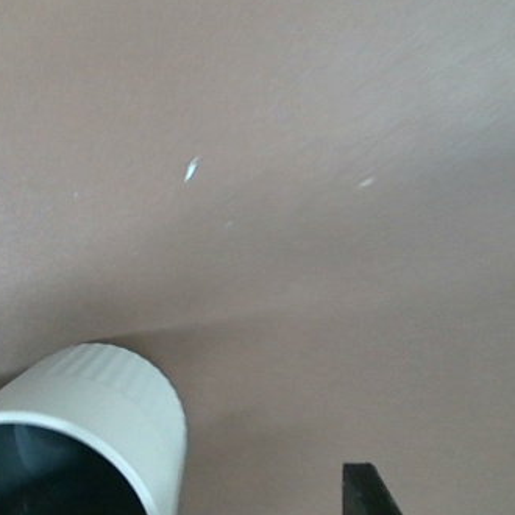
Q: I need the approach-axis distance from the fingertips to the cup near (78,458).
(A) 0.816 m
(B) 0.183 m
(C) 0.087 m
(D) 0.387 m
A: (C) 0.087 m
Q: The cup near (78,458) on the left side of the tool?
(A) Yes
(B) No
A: (A) Yes
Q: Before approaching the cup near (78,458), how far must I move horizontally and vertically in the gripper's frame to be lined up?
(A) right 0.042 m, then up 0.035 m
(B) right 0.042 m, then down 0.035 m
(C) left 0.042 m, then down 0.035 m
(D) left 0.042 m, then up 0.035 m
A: (C) left 0.042 m, then down 0.035 m
